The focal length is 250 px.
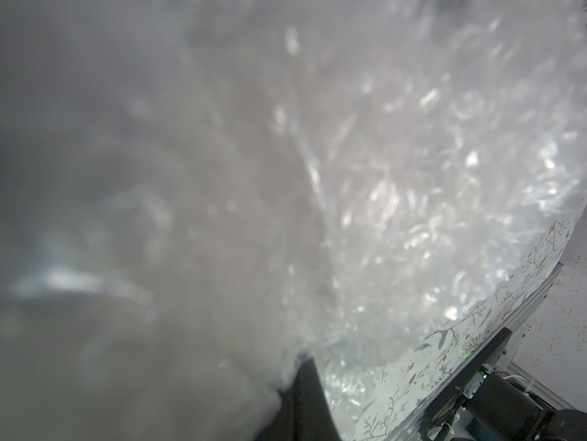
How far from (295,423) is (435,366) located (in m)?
0.23

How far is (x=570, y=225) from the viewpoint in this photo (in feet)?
1.07

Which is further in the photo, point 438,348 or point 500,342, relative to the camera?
point 500,342

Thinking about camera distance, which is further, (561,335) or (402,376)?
(561,335)

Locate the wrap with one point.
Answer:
(402,182)

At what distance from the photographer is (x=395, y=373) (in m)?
0.18

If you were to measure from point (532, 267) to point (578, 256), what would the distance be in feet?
0.78

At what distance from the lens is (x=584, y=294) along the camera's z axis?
43.4 cm

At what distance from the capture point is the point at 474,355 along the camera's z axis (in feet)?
1.01

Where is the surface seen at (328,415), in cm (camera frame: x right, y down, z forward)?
(0.9, 4.6, 6.2)

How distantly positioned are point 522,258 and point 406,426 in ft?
0.66

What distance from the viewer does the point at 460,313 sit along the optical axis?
0.617 ft

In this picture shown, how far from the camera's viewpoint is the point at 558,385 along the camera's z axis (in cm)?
51.4

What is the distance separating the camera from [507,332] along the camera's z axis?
34.0 cm

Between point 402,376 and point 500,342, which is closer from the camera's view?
point 402,376

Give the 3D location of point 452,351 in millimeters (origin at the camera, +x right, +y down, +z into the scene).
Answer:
(160, 122, 241)

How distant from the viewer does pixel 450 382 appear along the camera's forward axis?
11.34 inches

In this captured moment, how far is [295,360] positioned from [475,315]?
241mm
